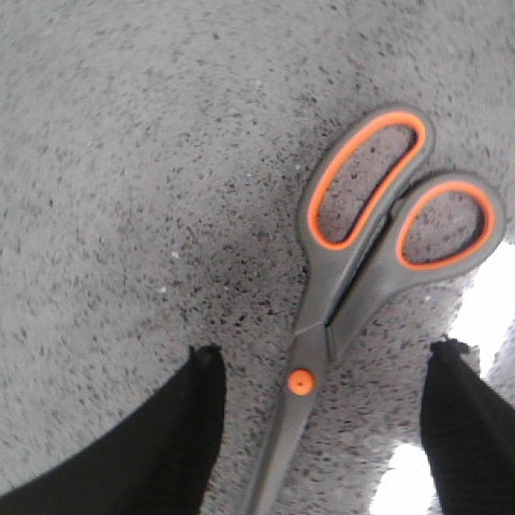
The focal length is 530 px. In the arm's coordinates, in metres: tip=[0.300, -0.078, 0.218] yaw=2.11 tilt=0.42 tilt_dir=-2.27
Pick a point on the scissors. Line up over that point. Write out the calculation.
Scissors: pixel (358, 270)
Where the gripper would land: (354, 327)
Gap right in the picture ~ 0.001 m
Gap up in the picture ~ 0.023 m
Picture right, in the arm's axes = (cos(yaw), sin(yaw)) = (cos(2.11), sin(2.11)) = (-0.513, 0.858)
Picture up, in the arm's axes = (-sin(yaw), cos(yaw)) = (-0.858, -0.513)
Move = gap right * picture right + gap up * picture up = 0.001 * (-0.513, 0.858) + 0.023 * (-0.858, -0.513) = (-0.020, -0.011) m
Goal = tip + move = (0.300, -0.078) + (-0.020, -0.011) = (0.280, -0.089) m
Length of the move = sqrt((-0.020)**2 + (-0.011)**2) = 0.023 m
Lined up before the move (within 0.02 m)? 0.023 >= 0.02, so no
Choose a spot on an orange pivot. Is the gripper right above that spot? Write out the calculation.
Orange pivot: pixel (300, 380)
Where the gripper would land: (354, 327)
Gap right in the picture ~ -0.021 m
Gap up in the picture ~ -0.023 m
Picture right, in the arm's axes = (cos(yaw), sin(yaw)) = (cos(2.11), sin(2.11)) = (-0.513, 0.858)
Picture up, in the arm's axes = (-sin(yaw), cos(yaw)) = (-0.858, -0.513)
Move = gap right * picture right + gap up * picture up = -0.021 * (-0.513, 0.858) + (-0.023) * (-0.858, -0.513) = (0.031, -0.006) m
Goal = tip + move = (0.300, -0.078) + (0.031, -0.006) = (0.331, -0.084) m
Length of the move = sqrt(0.031**2 + (-0.006)**2) = 0.032 m
Lined up (within 0.02 m)? 0.032 >= 0.02, so no
